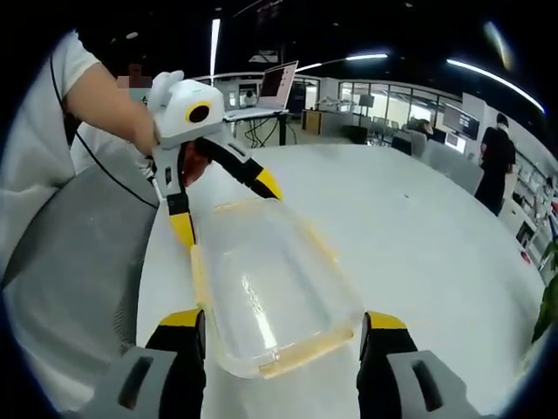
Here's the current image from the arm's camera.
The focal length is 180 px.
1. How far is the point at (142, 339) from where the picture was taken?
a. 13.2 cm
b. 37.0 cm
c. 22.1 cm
a
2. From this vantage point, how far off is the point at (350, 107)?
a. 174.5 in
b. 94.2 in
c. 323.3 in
a
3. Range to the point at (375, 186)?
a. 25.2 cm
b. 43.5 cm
b
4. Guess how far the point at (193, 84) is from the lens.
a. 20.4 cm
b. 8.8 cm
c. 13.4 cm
c
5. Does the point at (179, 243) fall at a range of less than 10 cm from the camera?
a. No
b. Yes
a
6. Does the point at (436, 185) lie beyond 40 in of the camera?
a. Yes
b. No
b
